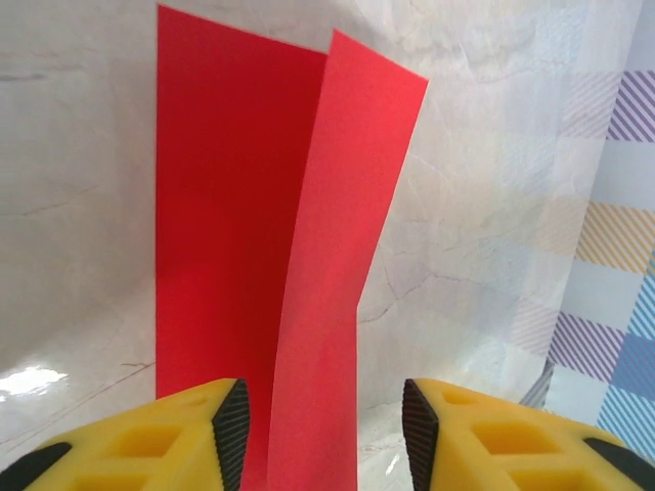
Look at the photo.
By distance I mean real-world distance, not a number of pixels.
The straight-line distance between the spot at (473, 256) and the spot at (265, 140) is 20 centimetres.
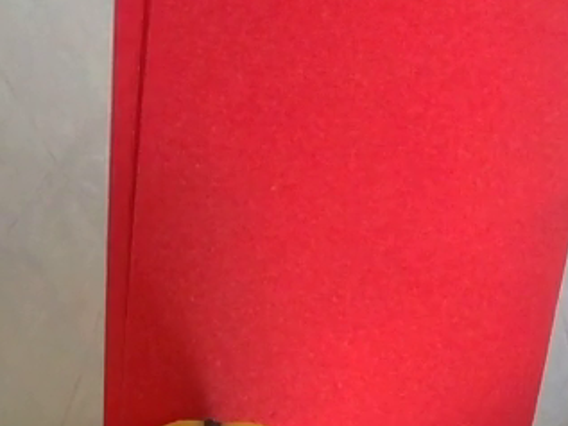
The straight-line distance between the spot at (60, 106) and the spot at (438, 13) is 6 centimetres.
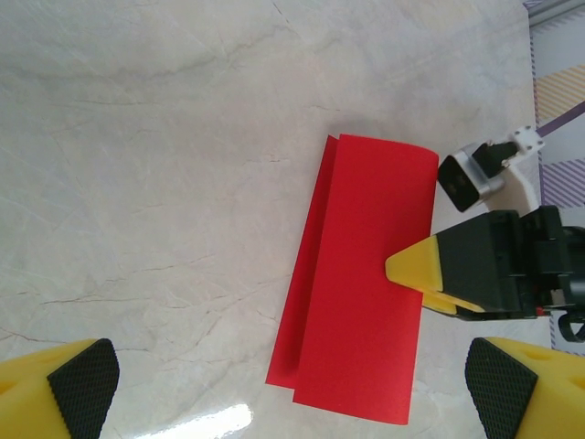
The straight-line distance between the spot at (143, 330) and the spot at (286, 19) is 24 centimetres.
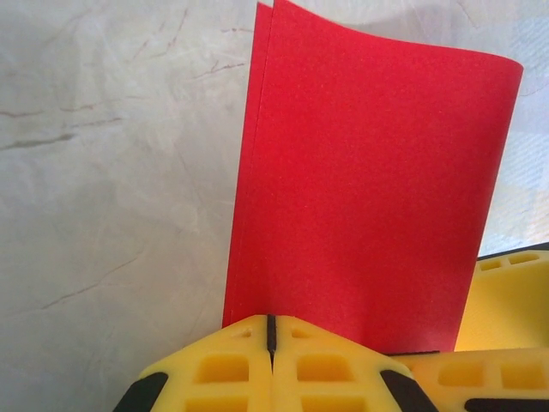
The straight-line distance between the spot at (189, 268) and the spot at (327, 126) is 5 centimetres.
